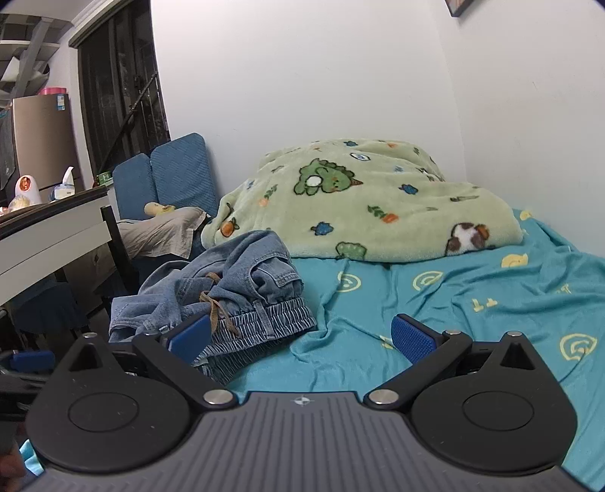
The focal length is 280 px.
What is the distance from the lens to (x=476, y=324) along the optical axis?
1.058ft

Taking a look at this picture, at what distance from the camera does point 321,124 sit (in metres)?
1.206

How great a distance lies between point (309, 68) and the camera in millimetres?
1117

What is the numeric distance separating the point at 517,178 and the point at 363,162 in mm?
525

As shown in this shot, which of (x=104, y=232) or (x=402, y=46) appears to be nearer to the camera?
(x=104, y=232)

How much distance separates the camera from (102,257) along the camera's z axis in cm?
101.0

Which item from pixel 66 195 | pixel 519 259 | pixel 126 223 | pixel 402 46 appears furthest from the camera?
pixel 126 223

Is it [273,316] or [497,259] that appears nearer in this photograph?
[273,316]

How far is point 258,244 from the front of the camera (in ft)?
1.468

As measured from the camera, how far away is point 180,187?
4.335 ft

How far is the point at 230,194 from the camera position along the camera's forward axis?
0.978m

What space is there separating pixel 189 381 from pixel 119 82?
2.099m

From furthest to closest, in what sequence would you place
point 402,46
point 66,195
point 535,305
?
point 402,46 → point 66,195 → point 535,305

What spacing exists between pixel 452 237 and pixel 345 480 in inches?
23.35

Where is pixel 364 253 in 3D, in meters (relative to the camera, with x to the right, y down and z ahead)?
(0.132, 0.014, 0.615)

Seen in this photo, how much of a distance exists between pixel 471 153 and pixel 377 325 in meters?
1.032

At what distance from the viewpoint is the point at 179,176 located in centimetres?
131.0

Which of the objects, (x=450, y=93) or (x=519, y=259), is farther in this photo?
(x=450, y=93)

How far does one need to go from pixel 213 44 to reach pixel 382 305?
1.444 metres

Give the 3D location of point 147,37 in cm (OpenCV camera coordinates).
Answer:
(-102.6, -136.6, 123.4)

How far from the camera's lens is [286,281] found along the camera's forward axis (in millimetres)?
382

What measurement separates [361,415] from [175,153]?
4.910 feet

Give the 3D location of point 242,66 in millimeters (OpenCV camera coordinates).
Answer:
(-303, -881, 1154)
